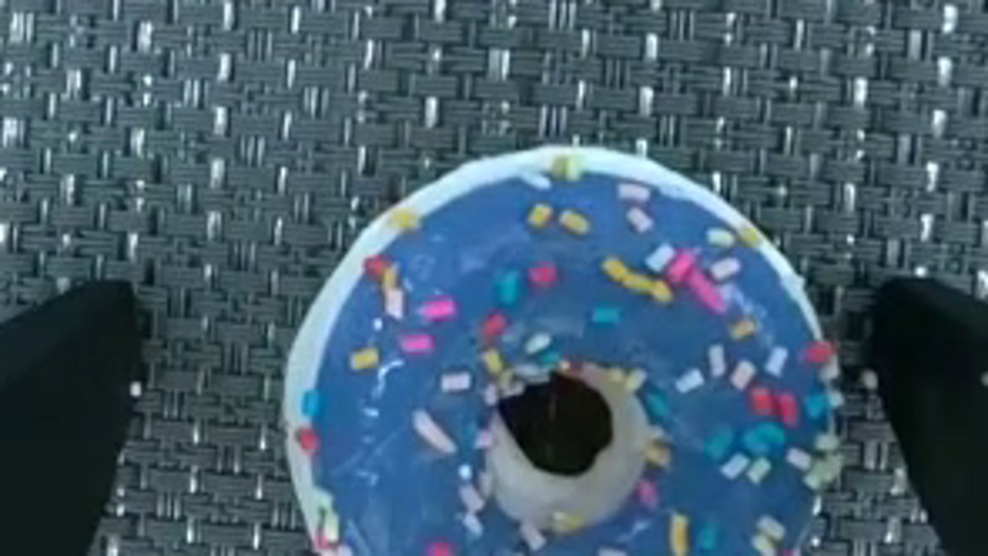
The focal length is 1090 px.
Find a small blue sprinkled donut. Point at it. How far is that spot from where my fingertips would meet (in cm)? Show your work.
Where the fingertips would meet: at (516, 337), depth ≈ 11.0 cm
Small blue sprinkled donut: at (560, 400), depth ≈ 9.5 cm
Forward = object depth − fingertip depth = 9.5 − 11.0 = -1.5 cm
Right of the fingertips ≈ 0.3 cm
Down from the fingertips ≈ 0.3 cm
Distance = √(forward² + right² + down²) = √((-1.5)² + 0.3² + 0.3²) = 1.6 cm
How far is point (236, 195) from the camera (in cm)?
10.0
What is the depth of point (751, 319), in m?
0.089
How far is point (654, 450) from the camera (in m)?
0.091
